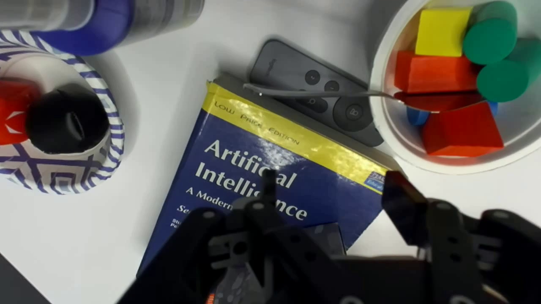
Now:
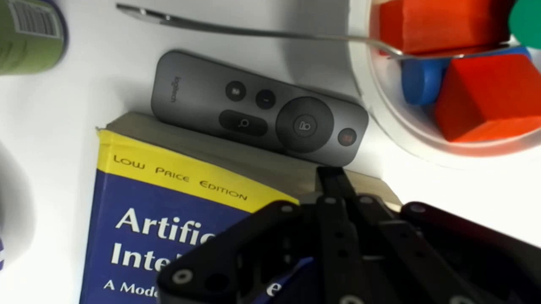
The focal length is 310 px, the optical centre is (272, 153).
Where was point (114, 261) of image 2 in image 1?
[197, 174]
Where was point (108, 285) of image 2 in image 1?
[189, 190]
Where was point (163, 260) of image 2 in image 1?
[230, 180]
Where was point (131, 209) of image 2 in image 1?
[217, 140]
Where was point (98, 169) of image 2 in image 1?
[202, 108]
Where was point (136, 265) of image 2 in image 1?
[211, 180]
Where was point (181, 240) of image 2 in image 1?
[246, 168]
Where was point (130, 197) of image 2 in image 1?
[219, 132]
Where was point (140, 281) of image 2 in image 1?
[211, 192]
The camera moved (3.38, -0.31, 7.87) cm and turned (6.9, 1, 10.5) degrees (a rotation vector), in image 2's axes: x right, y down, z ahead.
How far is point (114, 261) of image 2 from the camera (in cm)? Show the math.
Same point in image 1: (197, 174)
Lens distortion: small
With the camera's turn undone = (197, 174) rotated by (-6.9, -1, -10.5) degrees = (199, 226)
Disparity in x = 199 - 114 = 85 px
Pixels from centre = 199 - 272 = -73 px
Depth = (focal length * move right - pixels from centre * move ahead) / disparity = (310 * 3.38 - (-73) * 7.87) / 85 = (1047.8 - (-574.51)) / 85 = 1622.31 / 85 = 19.1 cm
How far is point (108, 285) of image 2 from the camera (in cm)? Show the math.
Same point in image 1: (189, 190)
Lens distortion: small
With the camera's turn undone = (189, 190) rotated by (-6.9, -1, -10.5) degrees = (193, 244)
Disparity in x = 193 - 108 = 85 px
Pixels from centre = 193 - 272 = -79 px
Depth = (focal length * move right - pixels from centre * move ahead) / disparity = (310 * 3.38 - (-79) * 7.87) / 85 = (1047.8 - (-621.73)) / 85 = 1669.53 / 85 = 19.6 cm
